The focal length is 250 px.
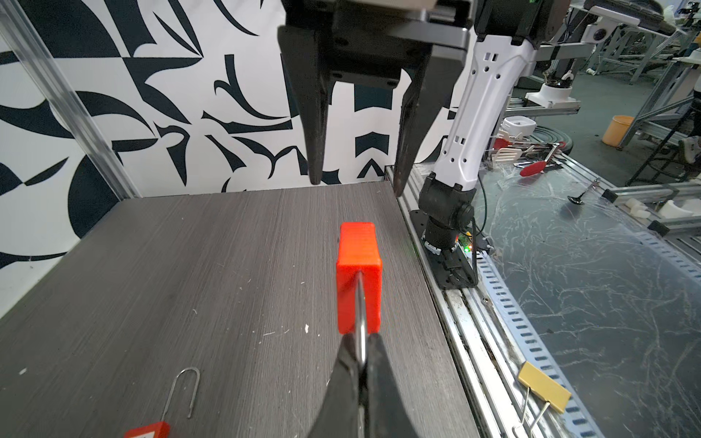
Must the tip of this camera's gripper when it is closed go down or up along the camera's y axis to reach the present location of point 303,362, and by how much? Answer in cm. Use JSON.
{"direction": "down", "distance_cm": 15.1}

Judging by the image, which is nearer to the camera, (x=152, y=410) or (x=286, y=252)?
(x=152, y=410)

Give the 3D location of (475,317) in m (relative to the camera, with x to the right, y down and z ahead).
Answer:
(0.185, 0.162, 0.393)

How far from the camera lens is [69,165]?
552 mm

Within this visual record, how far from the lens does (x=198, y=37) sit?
1.698 ft

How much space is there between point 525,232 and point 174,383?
65.7 cm

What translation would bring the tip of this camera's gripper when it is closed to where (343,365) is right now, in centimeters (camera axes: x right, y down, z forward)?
(-0.4, -0.5, -1.8)

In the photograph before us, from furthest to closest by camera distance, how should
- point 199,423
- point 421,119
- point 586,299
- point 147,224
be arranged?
1. point 147,224
2. point 586,299
3. point 199,423
4. point 421,119

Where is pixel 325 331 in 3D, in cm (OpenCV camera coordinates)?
(-5.3, 17.7, 37.7)

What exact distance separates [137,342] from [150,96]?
0.500 m

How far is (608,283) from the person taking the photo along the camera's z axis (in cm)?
43.2

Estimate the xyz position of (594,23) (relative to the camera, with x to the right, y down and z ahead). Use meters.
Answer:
(0.564, -0.418, 0.585)

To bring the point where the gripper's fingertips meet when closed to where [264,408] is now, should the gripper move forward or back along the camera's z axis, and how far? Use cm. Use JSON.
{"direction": "forward", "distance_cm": 21.2}

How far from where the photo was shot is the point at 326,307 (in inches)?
16.05

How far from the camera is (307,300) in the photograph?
1.368 feet

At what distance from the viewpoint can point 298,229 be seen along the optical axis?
54.9cm

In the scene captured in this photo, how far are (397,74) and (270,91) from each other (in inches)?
20.24

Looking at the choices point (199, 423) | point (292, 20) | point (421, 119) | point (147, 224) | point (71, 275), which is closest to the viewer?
point (292, 20)

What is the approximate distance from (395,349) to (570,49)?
2.561 feet

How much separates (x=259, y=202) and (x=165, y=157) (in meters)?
0.288

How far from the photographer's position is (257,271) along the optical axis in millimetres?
463

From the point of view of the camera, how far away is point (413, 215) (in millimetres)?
565

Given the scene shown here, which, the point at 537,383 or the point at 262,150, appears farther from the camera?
the point at 262,150

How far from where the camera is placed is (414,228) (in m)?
0.538

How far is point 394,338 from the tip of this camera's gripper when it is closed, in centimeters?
31.1

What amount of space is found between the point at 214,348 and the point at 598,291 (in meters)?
0.631
